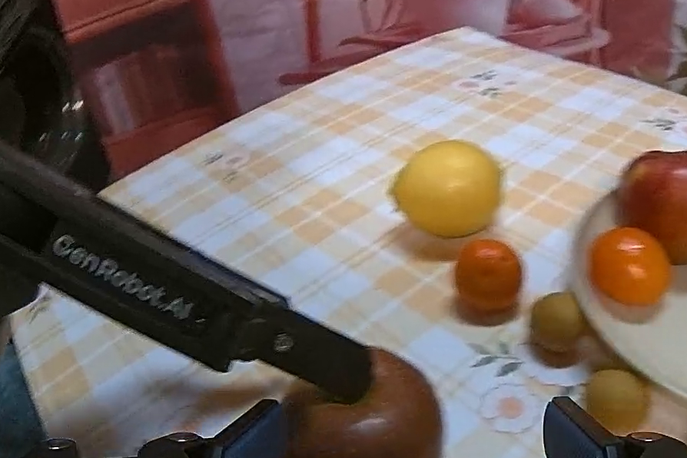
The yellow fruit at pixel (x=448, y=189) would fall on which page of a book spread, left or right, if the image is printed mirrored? Left.
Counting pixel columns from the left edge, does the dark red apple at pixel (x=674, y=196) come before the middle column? No.
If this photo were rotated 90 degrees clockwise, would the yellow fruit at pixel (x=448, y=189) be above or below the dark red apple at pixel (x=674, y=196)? Above.
